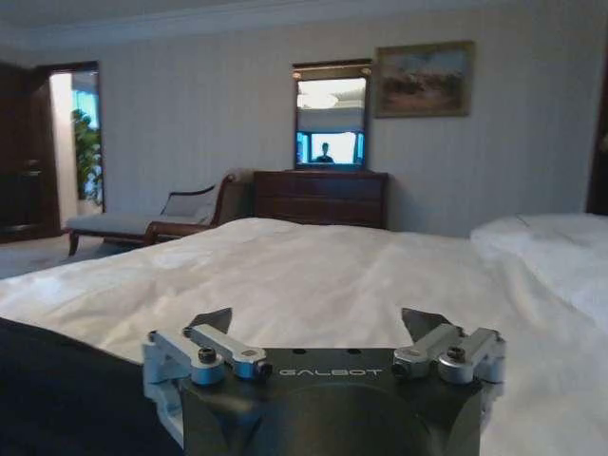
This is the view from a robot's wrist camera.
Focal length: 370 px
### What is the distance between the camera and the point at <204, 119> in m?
3.86m

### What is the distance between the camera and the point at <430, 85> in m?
3.20m

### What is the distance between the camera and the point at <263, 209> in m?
3.26m

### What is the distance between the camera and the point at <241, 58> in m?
3.66m

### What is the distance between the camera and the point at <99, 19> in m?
3.94m

